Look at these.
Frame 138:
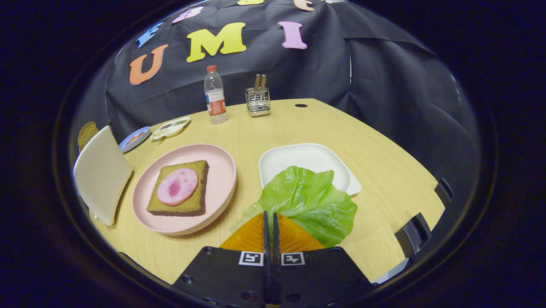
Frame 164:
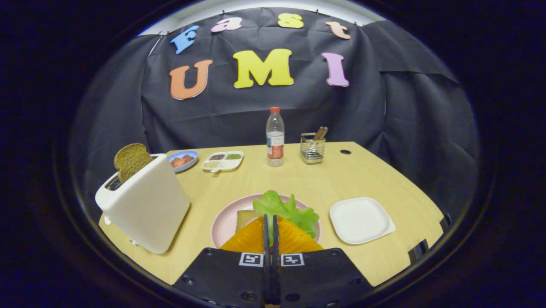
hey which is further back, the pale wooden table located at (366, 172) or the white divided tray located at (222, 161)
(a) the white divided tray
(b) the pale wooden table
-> a
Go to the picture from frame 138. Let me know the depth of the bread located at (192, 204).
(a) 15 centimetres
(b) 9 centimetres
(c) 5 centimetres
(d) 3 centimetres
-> a
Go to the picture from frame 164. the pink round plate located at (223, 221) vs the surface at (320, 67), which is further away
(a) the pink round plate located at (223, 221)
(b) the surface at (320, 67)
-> b
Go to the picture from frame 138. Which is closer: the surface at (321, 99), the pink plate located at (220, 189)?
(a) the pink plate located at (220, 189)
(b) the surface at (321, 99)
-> a
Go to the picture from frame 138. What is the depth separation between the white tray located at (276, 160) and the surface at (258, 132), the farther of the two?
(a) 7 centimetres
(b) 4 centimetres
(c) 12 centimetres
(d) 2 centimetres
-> c
